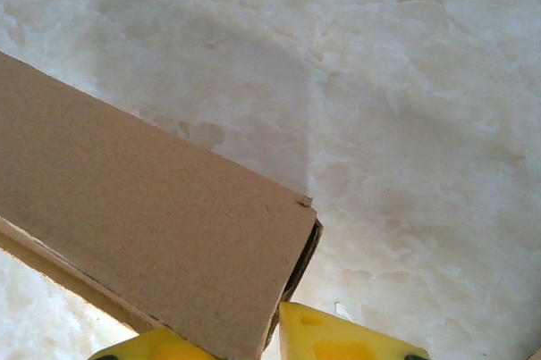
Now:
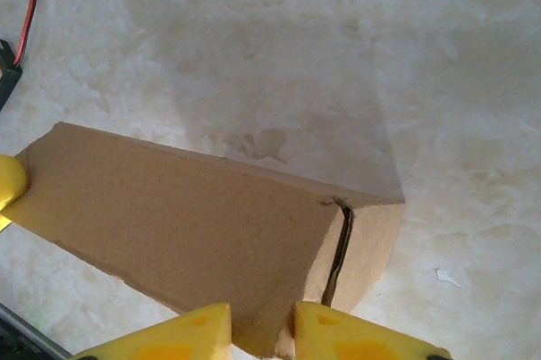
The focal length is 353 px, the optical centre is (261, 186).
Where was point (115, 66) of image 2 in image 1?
[49, 0]
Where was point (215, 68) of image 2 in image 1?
[169, 44]
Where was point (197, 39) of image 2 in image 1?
[158, 9]
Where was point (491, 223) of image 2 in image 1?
[393, 268]
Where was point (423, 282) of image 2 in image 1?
hidden
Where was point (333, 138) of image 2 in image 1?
[271, 152]
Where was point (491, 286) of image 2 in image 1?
[380, 327]
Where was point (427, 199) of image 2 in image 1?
[344, 233]
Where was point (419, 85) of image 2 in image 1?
[363, 127]
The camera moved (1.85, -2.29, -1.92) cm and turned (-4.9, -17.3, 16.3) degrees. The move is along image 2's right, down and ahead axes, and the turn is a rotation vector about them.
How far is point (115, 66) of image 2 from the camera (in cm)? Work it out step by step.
In image 1: (49, 0)
Lens distortion: small
Corrected for the turn = (49, 0) rotated by (4.9, 17.3, -16.3) degrees = (128, 37)
Parallax in y = 37 − 66 = -29 px
Pixels from centre = 37 − 186 = -149 px
Depth = (focal length × move down − pixels from centre × move ahead) ÷ parallax = (353 × (-2.29) − (-149) × (-1.92)) ÷ (-29) = (-808.37 − 286.08) ÷ (-29) = -1094.45 ÷ (-29) = 37.7 cm
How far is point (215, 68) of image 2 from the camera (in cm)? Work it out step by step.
In image 1: (169, 44)
Lens distortion: small
Corrected for the turn = (169, 44) rotated by (4.9, 17.3, -16.3) degrees = (235, 32)
Parallax in y = 32 − 68 = -36 px
Pixels from centre = 32 − 186 = -154 px
Depth = (focal length × move down − pixels from centre × move ahead) ÷ parallax = (353 × (-2.29) − (-154) × (-1.92)) ÷ (-36) = (-808.37 − 295.68) ÷ (-36) = -1104.05 ÷ (-36) = 30.7 cm
